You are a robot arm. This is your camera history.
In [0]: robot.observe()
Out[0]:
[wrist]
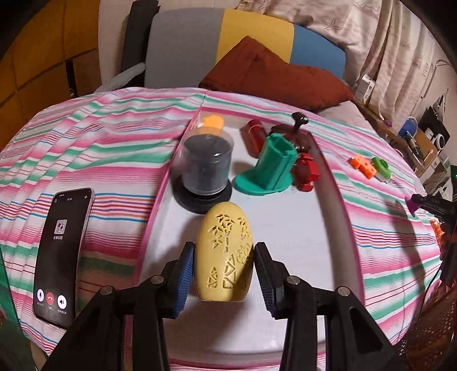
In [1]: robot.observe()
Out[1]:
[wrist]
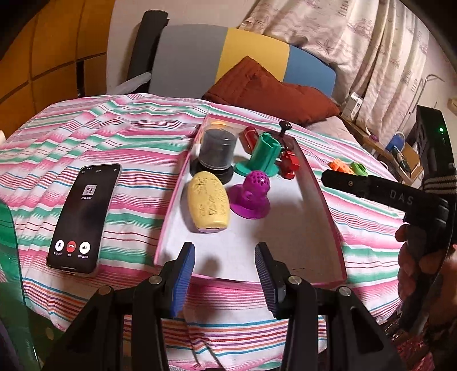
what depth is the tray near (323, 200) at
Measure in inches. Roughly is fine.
~9 inches
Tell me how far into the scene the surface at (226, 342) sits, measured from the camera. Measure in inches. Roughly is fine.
~4 inches
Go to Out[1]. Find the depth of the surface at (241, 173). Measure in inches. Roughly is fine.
~10 inches
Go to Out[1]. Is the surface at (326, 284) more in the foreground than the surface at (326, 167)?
Yes
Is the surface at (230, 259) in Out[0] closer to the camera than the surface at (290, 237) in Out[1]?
Yes
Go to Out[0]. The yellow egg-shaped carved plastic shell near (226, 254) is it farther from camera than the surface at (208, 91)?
No
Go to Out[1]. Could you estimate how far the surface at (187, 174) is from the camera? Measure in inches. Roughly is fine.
~9 inches
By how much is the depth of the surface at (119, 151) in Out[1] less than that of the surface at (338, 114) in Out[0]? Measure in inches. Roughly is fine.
12 inches
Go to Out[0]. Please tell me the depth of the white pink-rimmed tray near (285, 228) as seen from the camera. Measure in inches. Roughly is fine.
~7 inches
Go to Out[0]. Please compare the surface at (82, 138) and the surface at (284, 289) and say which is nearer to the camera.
The surface at (284, 289)
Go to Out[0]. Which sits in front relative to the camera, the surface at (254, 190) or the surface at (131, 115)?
The surface at (254, 190)
